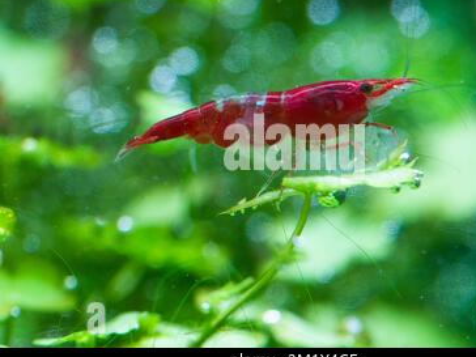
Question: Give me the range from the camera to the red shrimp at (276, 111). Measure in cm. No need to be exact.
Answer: 8 cm.

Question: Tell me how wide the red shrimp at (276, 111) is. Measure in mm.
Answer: 4 mm.

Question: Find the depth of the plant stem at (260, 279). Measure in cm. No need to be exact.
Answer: 8 cm.

